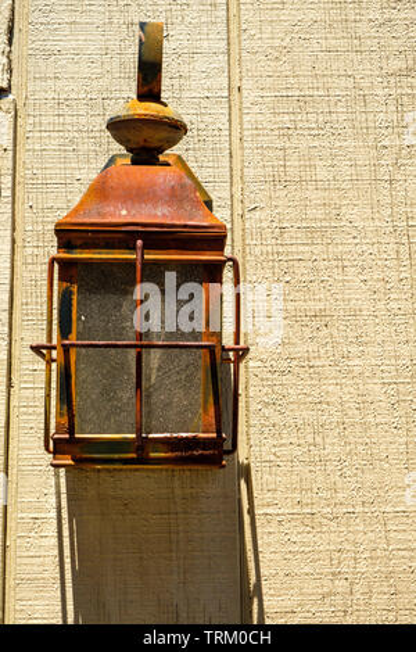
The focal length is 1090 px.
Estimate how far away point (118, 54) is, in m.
1.167
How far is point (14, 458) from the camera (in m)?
1.113
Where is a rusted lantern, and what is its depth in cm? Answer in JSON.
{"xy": [140, 305], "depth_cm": 95.8}
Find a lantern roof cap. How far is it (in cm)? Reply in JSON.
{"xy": [142, 201], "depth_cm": 97.9}
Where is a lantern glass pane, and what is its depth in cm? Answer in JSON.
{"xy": [121, 364], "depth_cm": 96.7}
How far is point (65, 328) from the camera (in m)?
0.968
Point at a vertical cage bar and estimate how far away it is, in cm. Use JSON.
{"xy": [137, 351], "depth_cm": 94.2}
